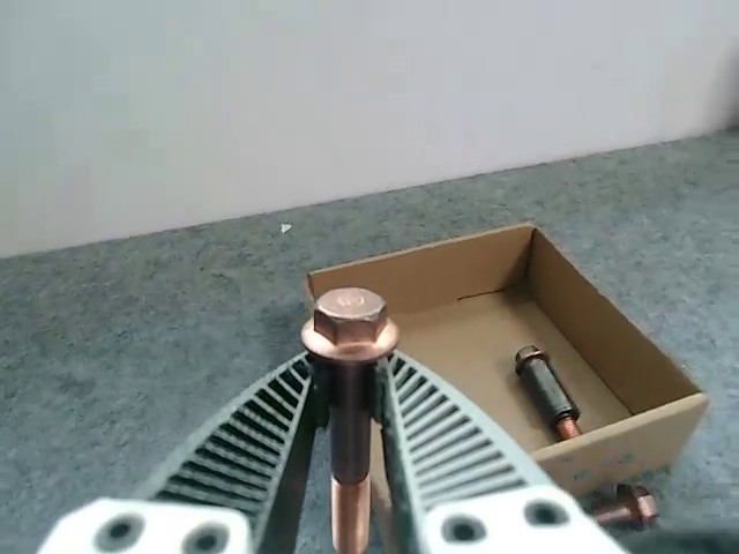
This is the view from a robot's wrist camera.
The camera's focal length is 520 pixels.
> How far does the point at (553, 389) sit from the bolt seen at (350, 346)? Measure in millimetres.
208 millimeters
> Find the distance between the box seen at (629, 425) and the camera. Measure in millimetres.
222 millimeters
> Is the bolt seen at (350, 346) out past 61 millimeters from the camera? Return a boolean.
true
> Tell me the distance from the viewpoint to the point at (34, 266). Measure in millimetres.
420 millimeters
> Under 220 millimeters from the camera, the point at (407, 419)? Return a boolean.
true
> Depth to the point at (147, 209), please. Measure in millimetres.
439 millimeters
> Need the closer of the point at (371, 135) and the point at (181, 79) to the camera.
the point at (181, 79)
